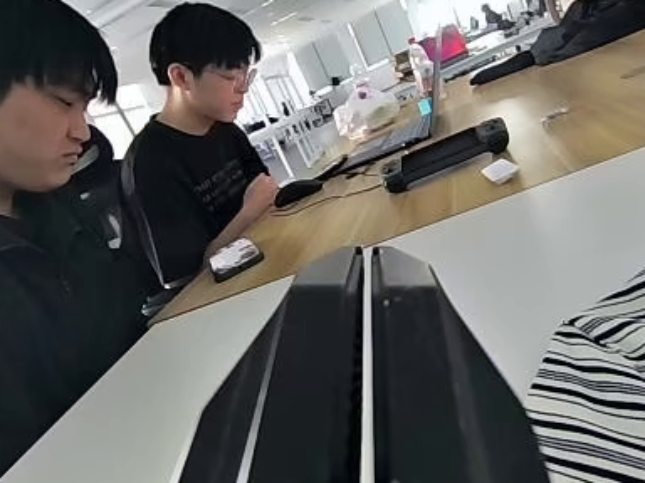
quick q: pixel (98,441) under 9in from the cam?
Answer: nope
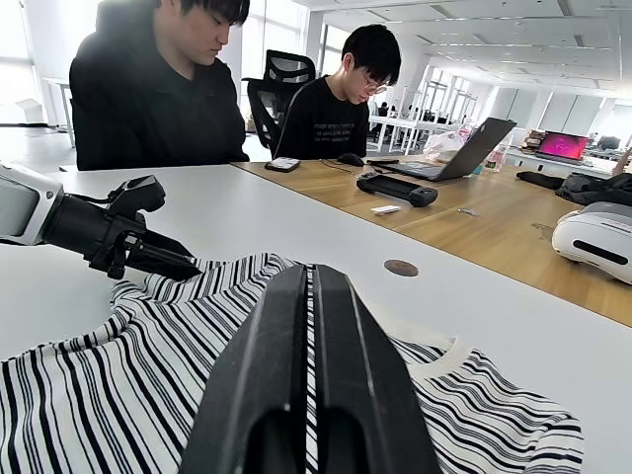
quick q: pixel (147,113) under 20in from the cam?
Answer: nope
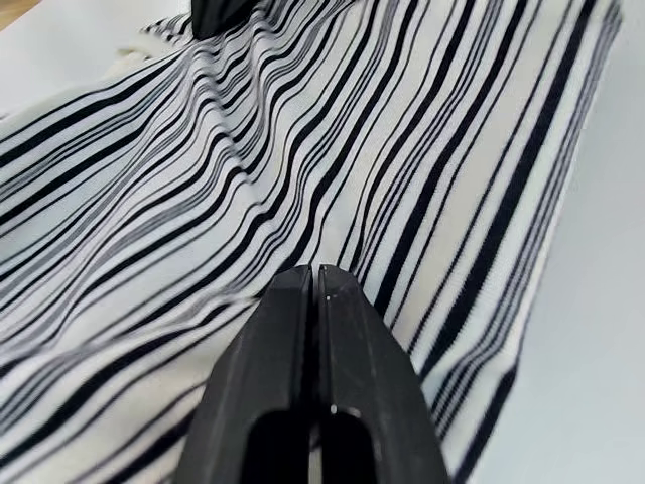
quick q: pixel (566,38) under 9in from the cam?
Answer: yep
